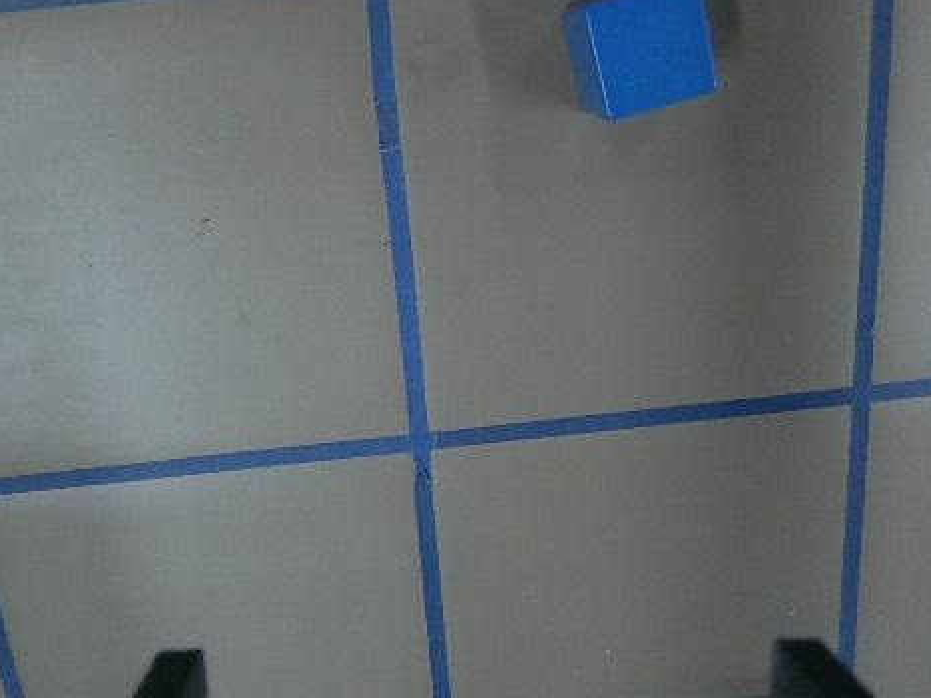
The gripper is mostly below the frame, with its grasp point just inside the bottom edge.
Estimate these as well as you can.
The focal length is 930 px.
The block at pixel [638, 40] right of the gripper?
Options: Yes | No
Yes
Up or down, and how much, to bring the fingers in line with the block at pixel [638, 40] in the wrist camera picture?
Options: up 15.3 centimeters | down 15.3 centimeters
up 15.3 centimeters
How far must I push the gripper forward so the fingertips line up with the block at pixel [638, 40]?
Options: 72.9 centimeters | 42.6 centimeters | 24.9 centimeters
24.9 centimeters
